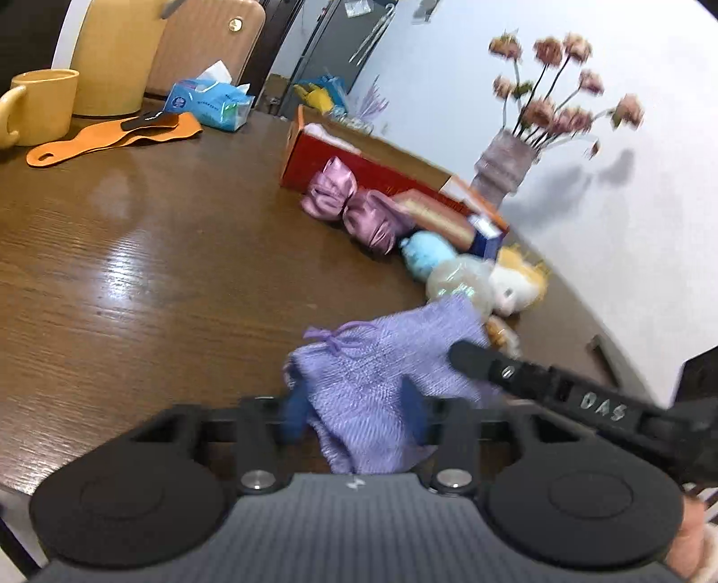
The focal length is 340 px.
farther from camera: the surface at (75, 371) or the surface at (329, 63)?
surface at (329, 63)
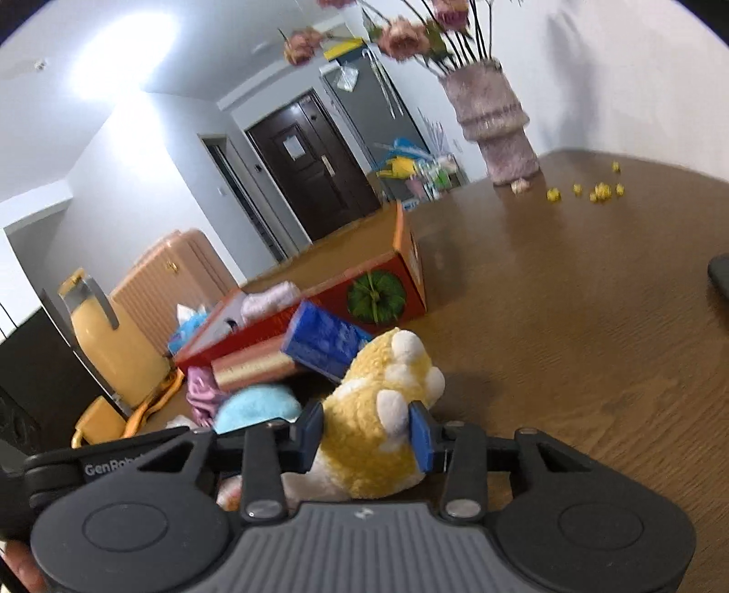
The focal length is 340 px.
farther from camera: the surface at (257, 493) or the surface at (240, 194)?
surface at (240, 194)
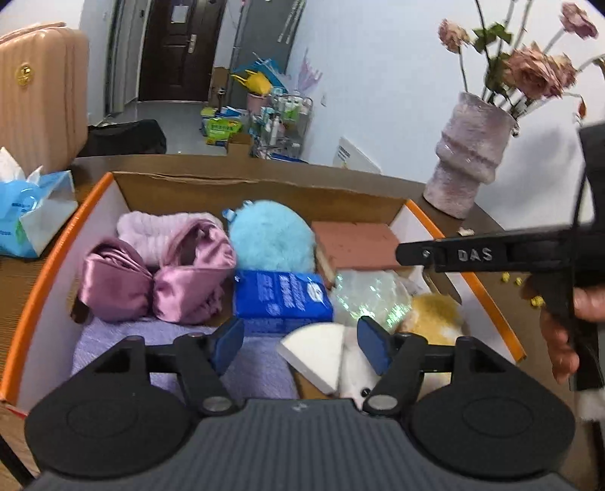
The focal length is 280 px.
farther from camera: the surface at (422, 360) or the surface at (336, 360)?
surface at (336, 360)
